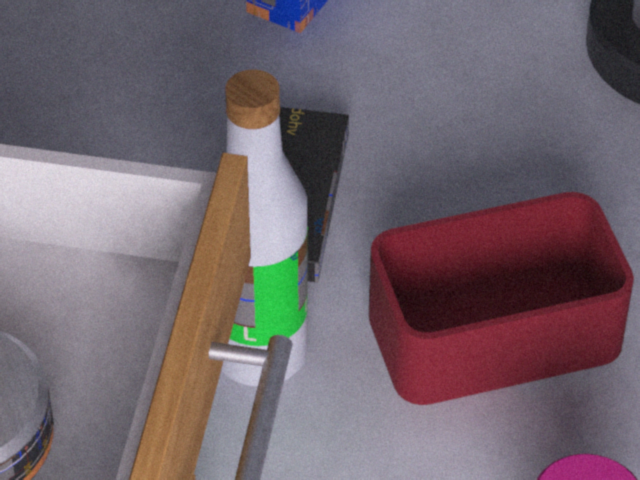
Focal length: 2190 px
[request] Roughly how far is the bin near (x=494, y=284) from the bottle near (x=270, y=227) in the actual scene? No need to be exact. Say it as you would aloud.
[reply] Twenty-one centimetres
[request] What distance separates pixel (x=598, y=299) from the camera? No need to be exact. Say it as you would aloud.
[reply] One hundred thirty-two centimetres
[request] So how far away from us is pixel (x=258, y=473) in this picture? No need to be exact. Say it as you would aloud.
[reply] Ninety-three centimetres
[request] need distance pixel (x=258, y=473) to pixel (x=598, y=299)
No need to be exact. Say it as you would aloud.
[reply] Forty-four centimetres
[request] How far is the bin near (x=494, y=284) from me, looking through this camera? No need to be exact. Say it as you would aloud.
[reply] One hundred forty-one centimetres
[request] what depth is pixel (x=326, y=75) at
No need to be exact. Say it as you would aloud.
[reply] One hundred fifty-four centimetres
